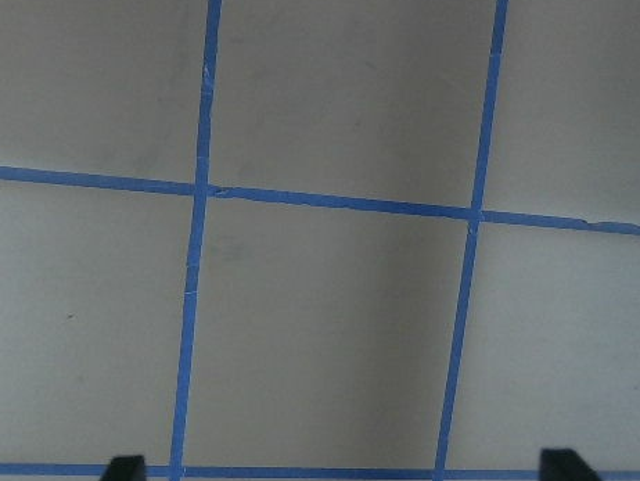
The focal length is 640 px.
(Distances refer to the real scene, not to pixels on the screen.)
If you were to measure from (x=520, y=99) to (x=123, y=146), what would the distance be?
12.93 inches

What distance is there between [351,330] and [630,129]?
0.30 meters

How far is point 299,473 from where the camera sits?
1.813ft

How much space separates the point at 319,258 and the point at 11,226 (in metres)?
0.24

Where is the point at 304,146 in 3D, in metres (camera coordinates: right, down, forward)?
(-0.013, -0.076, 0.518)

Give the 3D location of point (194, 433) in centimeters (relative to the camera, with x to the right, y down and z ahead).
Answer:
(-10.4, 15.9, 52.8)

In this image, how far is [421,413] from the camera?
56.9 cm

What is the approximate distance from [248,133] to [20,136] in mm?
172

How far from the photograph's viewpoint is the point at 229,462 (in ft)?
1.76

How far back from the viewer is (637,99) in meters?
0.57

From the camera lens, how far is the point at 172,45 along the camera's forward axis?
487 mm

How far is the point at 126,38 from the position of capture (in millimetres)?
479

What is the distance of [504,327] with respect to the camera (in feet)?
1.88

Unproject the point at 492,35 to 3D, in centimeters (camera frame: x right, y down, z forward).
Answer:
(14.2, -17.0, 53.8)

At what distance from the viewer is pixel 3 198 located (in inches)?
18.70

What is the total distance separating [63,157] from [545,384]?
45.5 cm

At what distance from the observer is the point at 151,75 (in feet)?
1.60

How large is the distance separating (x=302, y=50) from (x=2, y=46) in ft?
0.74
